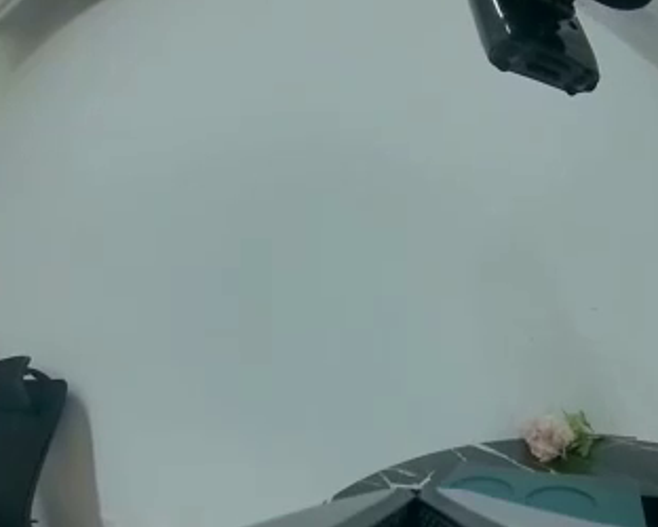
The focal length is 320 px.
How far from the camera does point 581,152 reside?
603mm

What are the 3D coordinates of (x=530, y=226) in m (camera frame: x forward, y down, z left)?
(0.605, -0.097, -0.426)

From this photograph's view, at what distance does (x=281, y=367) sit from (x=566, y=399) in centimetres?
64.5

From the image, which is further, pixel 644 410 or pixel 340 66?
pixel 340 66

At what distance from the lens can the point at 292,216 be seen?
2.460 feet

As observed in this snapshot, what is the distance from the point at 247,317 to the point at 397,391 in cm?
37.7

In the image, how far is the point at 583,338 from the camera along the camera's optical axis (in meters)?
0.530

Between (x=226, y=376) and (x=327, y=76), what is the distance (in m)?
0.772

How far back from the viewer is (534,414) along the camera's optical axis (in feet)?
1.735

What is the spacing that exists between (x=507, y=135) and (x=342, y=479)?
2.895ft

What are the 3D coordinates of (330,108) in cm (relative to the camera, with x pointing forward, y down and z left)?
(77.7, -37.9, 0.8)

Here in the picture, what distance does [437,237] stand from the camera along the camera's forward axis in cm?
65.4

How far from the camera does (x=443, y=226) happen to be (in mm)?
655

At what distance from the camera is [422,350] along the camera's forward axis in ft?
2.036

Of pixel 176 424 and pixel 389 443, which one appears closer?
pixel 389 443

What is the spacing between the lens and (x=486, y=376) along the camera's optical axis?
57.5 cm

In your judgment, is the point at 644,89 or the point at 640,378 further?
the point at 644,89

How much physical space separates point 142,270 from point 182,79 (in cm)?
57.6

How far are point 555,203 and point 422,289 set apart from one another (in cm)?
36.5

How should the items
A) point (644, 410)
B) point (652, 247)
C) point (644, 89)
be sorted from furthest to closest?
point (644, 89) → point (652, 247) → point (644, 410)

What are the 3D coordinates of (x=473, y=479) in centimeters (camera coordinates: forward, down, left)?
(31.2, 27.2, -17.4)

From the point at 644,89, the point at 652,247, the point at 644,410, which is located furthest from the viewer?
the point at 644,89

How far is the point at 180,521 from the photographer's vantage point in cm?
70.8
